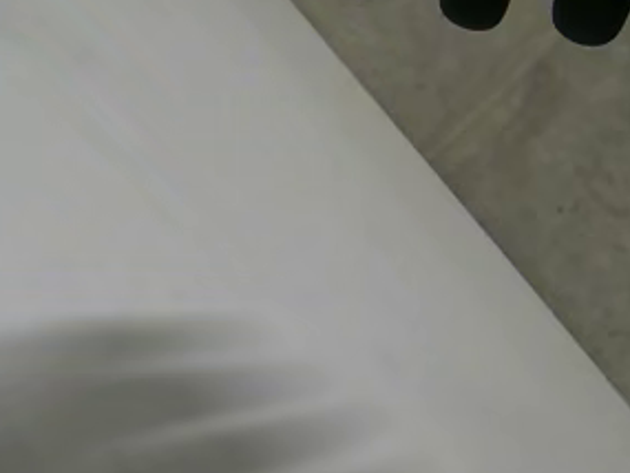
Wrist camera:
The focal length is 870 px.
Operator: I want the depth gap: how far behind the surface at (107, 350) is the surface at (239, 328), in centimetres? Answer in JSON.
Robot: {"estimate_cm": 6}
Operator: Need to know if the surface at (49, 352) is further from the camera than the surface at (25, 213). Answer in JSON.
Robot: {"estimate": false}
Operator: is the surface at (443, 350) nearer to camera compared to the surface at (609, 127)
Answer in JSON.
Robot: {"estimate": true}
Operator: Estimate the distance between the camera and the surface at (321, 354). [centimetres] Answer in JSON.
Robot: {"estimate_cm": 33}
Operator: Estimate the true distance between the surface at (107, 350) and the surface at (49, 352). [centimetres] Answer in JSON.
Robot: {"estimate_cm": 2}
